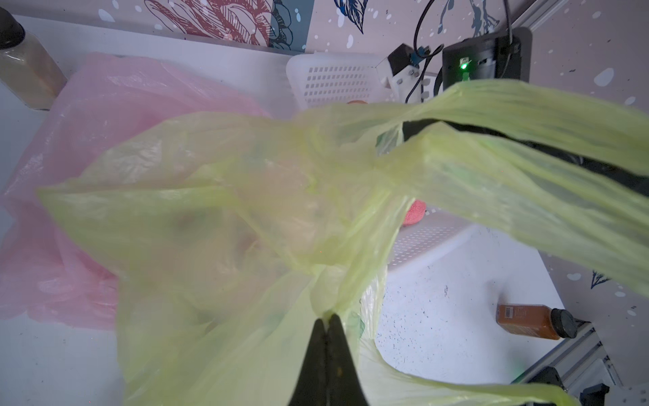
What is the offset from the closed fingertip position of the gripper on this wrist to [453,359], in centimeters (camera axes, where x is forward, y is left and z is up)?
(30.7, -23.0, -21.6)

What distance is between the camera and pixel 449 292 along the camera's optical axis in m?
0.448

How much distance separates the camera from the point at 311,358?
7.2 centimetres

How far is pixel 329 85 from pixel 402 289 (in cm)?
37.8

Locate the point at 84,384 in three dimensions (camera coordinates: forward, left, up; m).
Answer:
(0.237, 0.248, -0.181)

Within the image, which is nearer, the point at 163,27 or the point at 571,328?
the point at 571,328

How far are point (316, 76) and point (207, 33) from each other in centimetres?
26.1

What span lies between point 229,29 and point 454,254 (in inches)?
25.46

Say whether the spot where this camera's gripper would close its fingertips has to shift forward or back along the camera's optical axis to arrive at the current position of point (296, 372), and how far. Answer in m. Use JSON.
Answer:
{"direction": "forward", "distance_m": 0.152}

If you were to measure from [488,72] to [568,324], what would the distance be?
44.1 centimetres

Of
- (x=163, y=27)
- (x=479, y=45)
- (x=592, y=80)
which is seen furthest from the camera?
(x=592, y=80)

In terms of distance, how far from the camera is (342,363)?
0.230 ft

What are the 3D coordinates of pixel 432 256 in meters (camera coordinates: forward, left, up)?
(0.324, -0.156, -0.077)

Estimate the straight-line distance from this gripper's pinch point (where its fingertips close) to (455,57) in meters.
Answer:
0.246

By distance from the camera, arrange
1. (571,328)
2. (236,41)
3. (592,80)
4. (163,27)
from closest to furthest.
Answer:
1. (571,328)
2. (163,27)
3. (236,41)
4. (592,80)

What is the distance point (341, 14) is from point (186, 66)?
345 mm

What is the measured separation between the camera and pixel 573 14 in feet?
1.796

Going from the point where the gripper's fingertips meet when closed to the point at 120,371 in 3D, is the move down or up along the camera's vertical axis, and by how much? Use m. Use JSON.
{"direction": "down", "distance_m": 0.127}

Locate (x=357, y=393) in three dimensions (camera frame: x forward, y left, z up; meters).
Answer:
(0.060, -0.009, -0.049)

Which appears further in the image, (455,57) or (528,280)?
(528,280)

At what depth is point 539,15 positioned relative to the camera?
1.943 ft

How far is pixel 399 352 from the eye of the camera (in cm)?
37.1

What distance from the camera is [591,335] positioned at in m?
0.560

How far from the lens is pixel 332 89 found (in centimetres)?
44.1

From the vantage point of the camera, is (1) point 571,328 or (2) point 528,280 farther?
(2) point 528,280

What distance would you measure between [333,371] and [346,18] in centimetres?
63.2

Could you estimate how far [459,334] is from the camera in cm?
42.4
